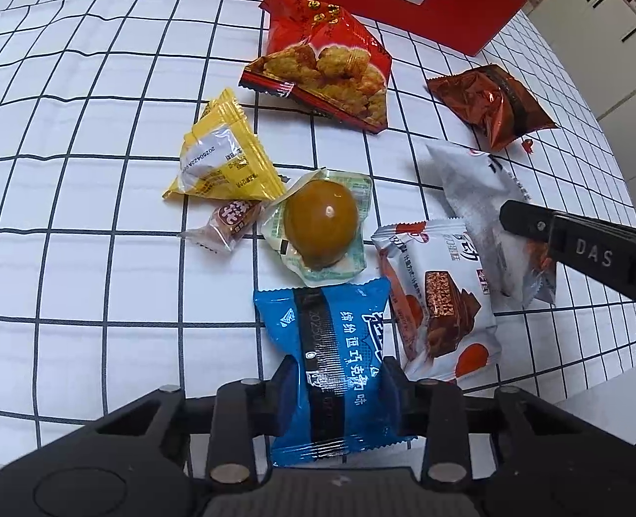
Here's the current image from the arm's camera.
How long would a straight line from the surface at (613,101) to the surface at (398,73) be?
Approx. 210.0 cm
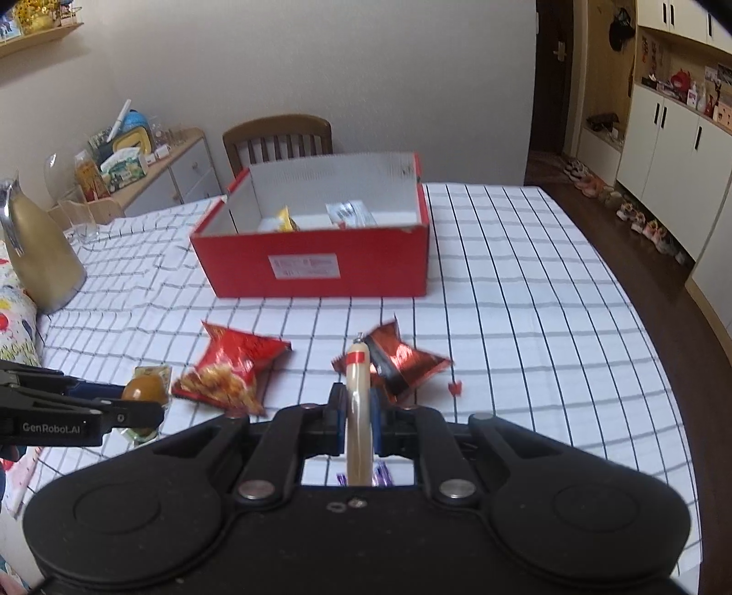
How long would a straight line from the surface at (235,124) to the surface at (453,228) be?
Approx. 103.9 cm
